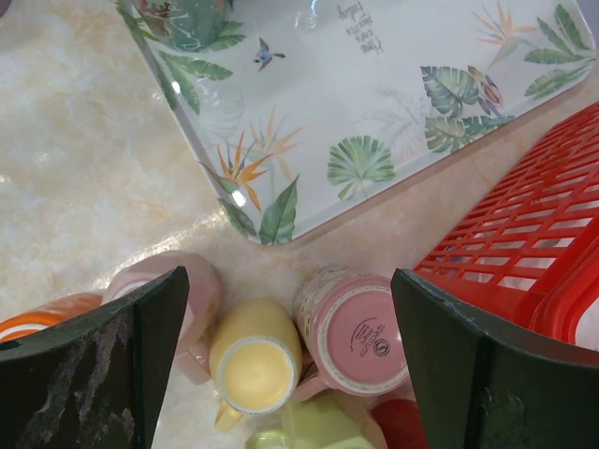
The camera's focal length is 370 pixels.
(1) To drag the leaf-patterned tray at pixel (319, 102) across to the pink mug at pixel (343, 311), does it go up or down in the image?
Solution: Down
(2) Say left or right: where is the leaf-patterned tray at pixel (319, 102) relative to the gripper in the picture?
Solution: Right
(3) To avoid a collision with the pink mug at pixel (343, 311), should the gripper sidestep left or right?
Solution: Left
(4) To get to the pink mug at pixel (343, 311), which way along the depth axis does the leaf-patterned tray at pixel (319, 102) move, closer to the camera or farther from it?
Solution: Closer
